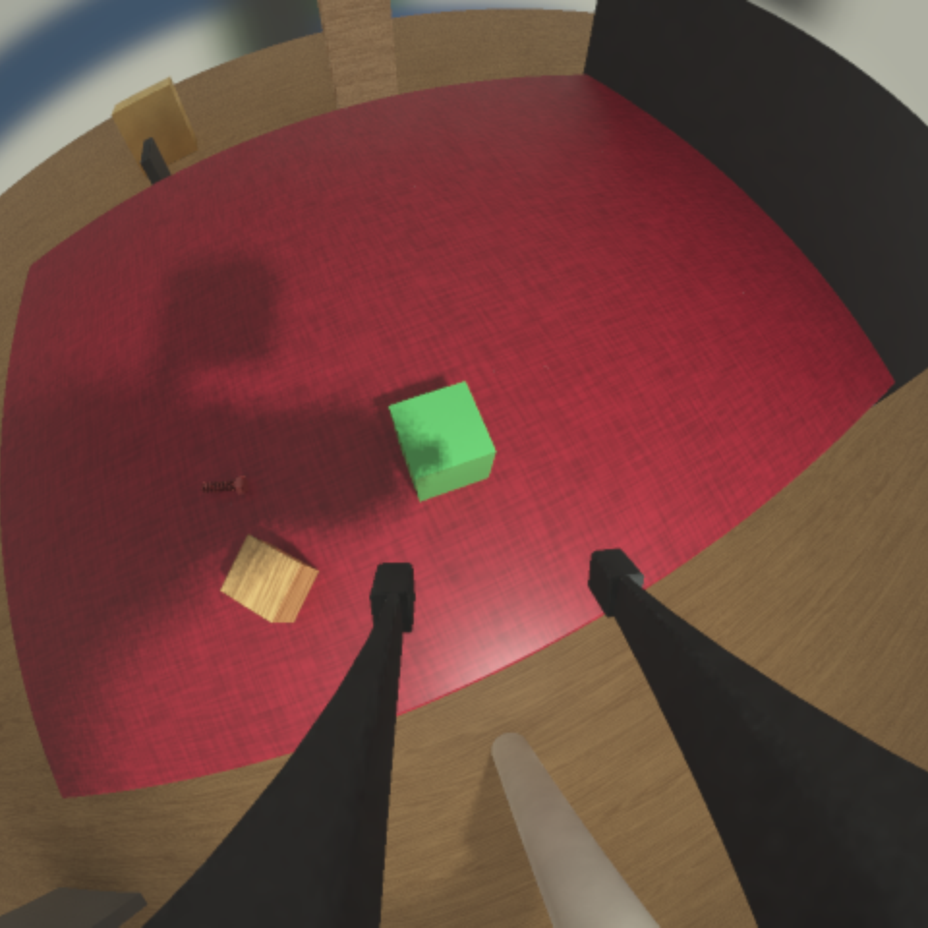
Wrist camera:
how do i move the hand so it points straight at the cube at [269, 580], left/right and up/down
Left: 4.7 inches; down: 3.1 inches.

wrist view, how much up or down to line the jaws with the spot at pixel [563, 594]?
Down: 4.1 inches.

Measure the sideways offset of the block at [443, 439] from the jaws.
Left: 0.5 inches.

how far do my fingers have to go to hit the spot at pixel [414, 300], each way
Left: 1.4 inches; up: 3.9 inches; forward: 11.7 inches.

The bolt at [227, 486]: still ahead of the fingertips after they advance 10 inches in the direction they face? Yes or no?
No.

